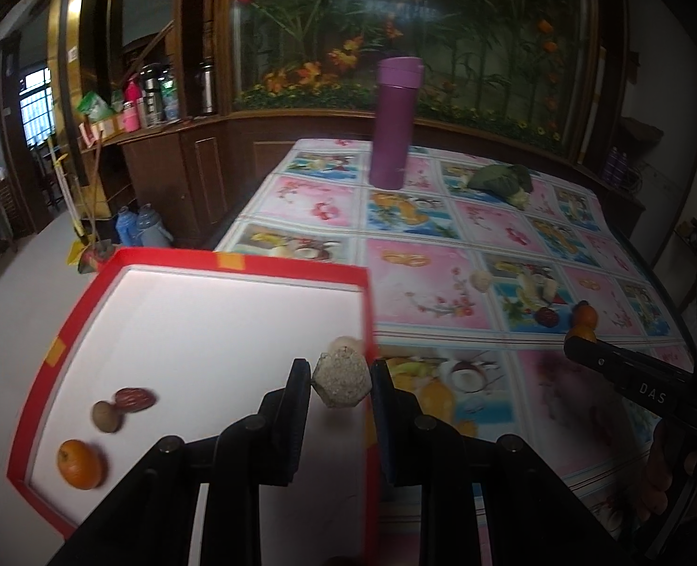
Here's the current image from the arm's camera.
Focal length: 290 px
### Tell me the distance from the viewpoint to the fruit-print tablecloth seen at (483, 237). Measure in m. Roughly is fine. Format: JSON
{"answer_m": 0.37}

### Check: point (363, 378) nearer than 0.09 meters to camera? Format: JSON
{"answer": false}

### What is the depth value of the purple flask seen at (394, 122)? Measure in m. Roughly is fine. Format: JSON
{"answer_m": 0.38}

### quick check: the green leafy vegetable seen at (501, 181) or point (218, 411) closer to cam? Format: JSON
{"answer": "point (218, 411)"}

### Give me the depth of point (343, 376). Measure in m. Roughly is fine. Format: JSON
{"answer_m": 0.11}

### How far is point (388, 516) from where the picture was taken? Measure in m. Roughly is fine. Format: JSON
{"answer_m": 0.13}

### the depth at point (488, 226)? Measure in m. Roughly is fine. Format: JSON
{"answer_m": 0.40}

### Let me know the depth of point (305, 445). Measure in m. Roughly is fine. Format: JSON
{"answer_m": 0.16}

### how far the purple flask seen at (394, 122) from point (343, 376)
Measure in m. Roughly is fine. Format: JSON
{"answer_m": 0.39}

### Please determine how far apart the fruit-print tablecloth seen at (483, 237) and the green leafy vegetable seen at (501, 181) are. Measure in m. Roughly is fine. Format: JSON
{"answer_m": 0.18}

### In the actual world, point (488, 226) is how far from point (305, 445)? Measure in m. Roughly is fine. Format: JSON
{"answer_m": 0.38}

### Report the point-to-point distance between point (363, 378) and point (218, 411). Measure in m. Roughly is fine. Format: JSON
{"answer_m": 0.12}

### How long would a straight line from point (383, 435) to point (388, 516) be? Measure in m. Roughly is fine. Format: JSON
{"answer_m": 0.11}

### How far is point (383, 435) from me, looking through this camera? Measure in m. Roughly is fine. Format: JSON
{"answer_m": 0.08}

